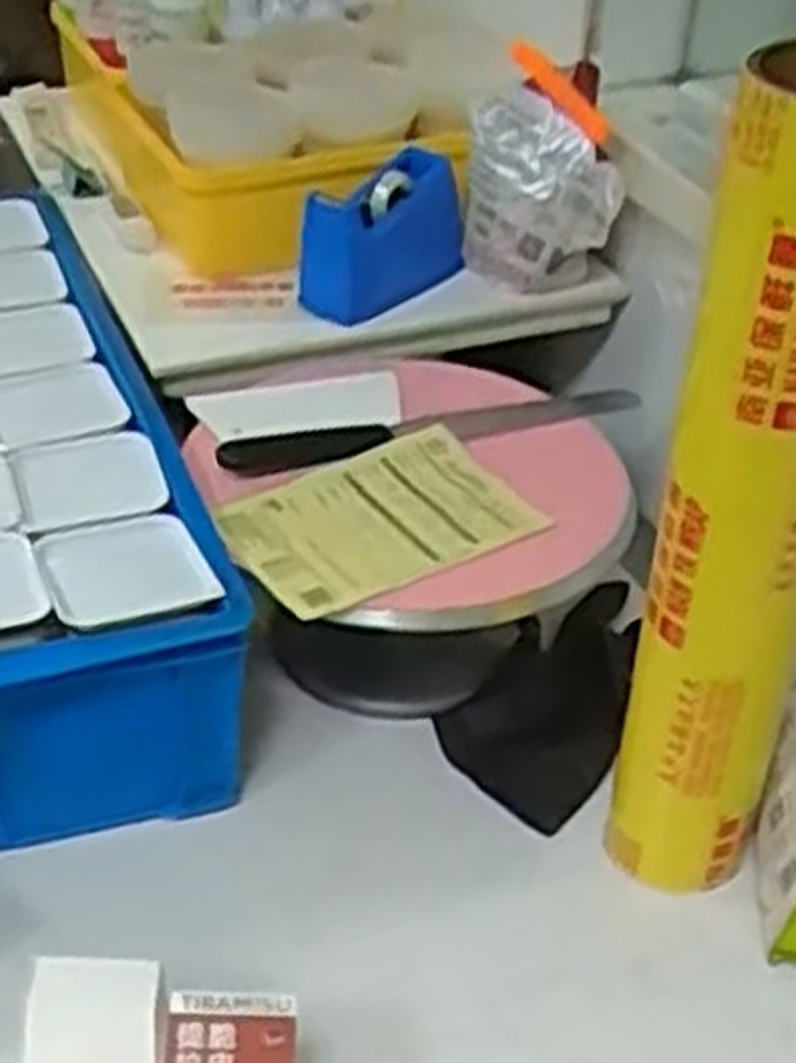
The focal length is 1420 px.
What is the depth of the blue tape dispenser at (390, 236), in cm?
109.4
